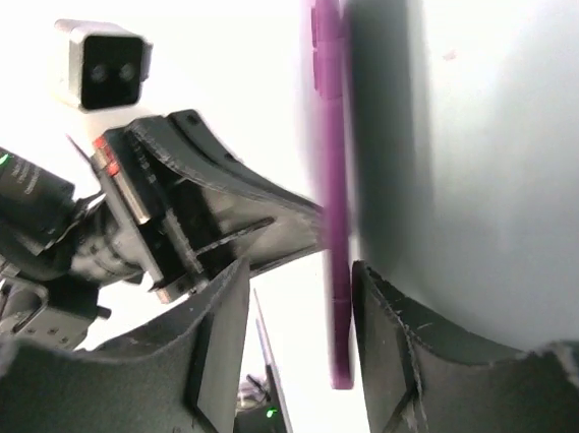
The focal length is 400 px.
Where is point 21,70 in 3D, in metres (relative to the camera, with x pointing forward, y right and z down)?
(0.627, -0.414, -0.226)

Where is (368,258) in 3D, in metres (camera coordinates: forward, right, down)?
(0.177, 0.036, 0.019)

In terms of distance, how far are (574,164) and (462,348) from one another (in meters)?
0.039

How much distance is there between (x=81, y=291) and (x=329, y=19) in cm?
25.1

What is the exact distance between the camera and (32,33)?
0.614m

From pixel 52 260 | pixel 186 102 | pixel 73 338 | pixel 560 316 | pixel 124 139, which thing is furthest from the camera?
pixel 186 102

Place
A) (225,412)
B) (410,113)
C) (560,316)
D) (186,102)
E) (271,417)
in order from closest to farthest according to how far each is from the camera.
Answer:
(560,316), (225,412), (410,113), (271,417), (186,102)

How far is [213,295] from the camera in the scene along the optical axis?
0.104m

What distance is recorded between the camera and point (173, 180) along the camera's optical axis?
0.217 metres

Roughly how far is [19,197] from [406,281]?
220 mm

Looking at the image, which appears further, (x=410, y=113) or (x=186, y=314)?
(x=410, y=113)

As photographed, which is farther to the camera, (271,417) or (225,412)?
(271,417)

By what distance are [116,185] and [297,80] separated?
5.50 inches

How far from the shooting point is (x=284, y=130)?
0.324 meters

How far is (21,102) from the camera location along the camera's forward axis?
25.18 inches

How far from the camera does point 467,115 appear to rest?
98mm

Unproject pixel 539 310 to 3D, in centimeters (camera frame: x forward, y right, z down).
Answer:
(8.1, 5.3, 2.0)

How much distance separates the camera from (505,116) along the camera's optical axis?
0.280ft

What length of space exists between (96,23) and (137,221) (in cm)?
11.2

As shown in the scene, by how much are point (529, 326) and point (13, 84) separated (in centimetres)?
76.3

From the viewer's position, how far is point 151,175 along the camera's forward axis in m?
0.214

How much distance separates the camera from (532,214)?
0.264 feet

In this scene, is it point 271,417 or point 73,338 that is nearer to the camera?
point 73,338
